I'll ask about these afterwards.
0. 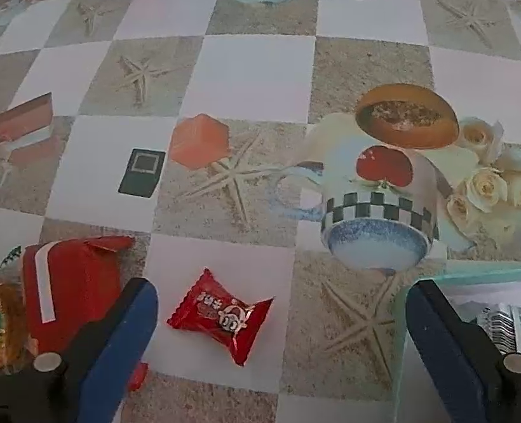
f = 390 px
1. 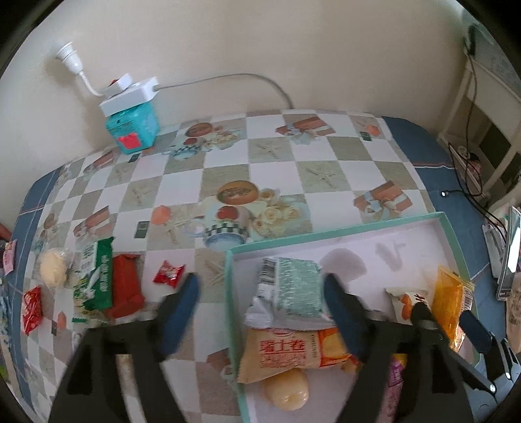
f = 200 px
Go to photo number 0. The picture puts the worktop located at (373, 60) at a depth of 196 mm.
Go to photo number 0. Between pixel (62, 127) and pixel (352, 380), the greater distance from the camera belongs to pixel (62, 127).
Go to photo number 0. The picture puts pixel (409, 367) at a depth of 140 mm.
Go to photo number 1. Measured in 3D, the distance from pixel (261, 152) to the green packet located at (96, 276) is 271 mm.
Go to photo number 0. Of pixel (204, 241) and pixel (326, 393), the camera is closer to pixel (326, 393).
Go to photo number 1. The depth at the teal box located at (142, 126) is 278 mm.
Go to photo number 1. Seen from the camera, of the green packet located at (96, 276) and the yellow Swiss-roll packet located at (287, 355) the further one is the green packet.
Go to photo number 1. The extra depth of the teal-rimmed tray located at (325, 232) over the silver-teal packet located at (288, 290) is 41 mm.
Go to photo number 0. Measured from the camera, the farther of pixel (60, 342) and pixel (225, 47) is pixel (225, 47).
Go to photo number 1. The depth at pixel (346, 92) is 320 mm.
